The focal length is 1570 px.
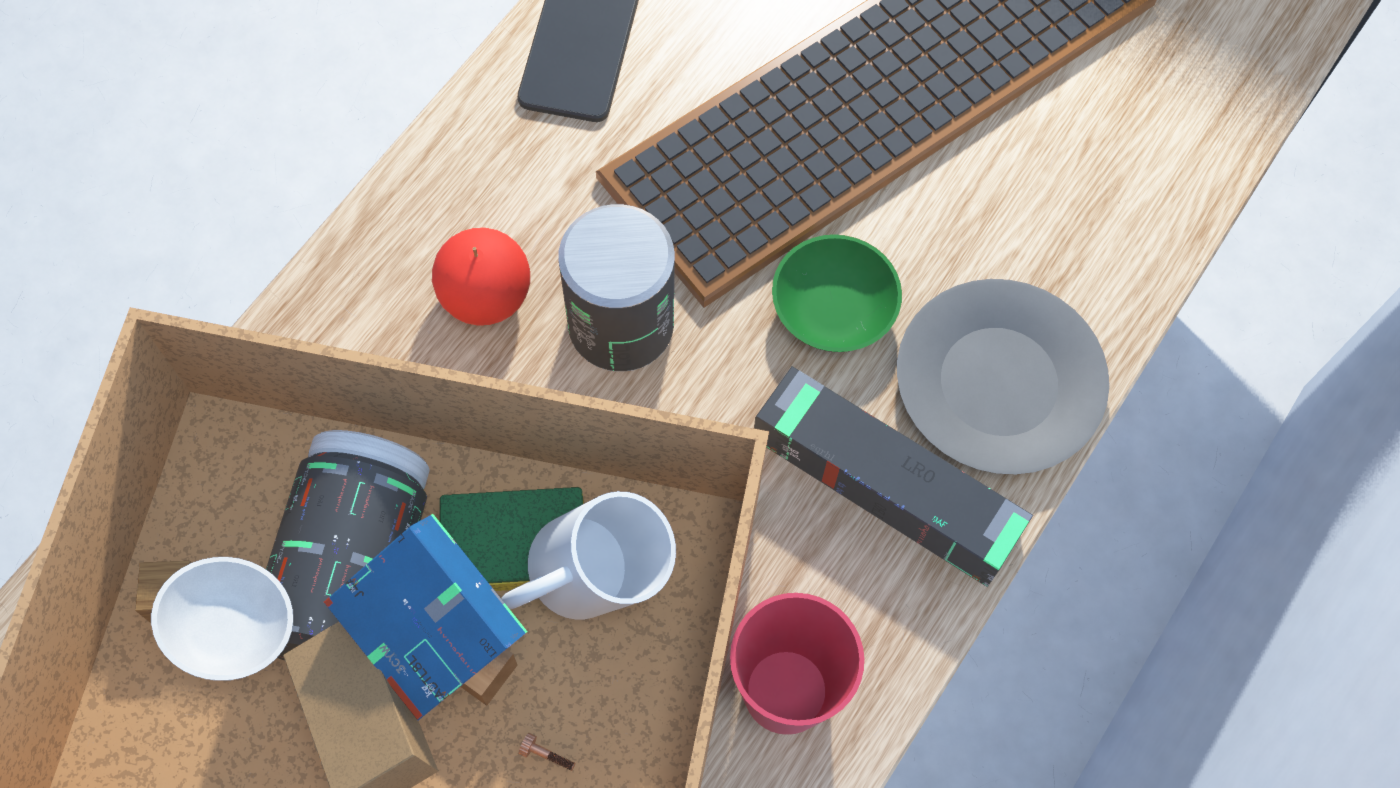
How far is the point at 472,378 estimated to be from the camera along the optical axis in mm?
953

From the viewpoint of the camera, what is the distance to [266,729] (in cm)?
98.6

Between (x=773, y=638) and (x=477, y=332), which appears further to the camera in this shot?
(x=477, y=332)

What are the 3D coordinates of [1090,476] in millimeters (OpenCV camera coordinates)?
(483, 102, 1944)

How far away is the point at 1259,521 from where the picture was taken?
5.499 feet

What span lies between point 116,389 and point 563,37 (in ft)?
1.41

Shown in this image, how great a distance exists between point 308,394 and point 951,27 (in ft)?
1.79

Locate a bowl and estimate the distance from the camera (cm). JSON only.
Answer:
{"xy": [222, 618], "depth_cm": 92.8}

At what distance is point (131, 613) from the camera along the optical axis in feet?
3.32

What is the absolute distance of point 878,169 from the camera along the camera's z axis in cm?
113.6

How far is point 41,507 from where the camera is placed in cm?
190.5

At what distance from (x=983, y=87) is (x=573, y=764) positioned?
0.57 m

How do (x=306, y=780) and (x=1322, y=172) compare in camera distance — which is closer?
(x=306, y=780)

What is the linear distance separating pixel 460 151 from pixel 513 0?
1.11 m

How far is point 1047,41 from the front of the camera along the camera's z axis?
117.8cm

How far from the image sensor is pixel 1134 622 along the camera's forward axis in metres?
1.87

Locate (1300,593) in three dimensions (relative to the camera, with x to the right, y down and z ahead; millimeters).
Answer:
(479, 159, 1255)

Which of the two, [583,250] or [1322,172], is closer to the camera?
[583,250]
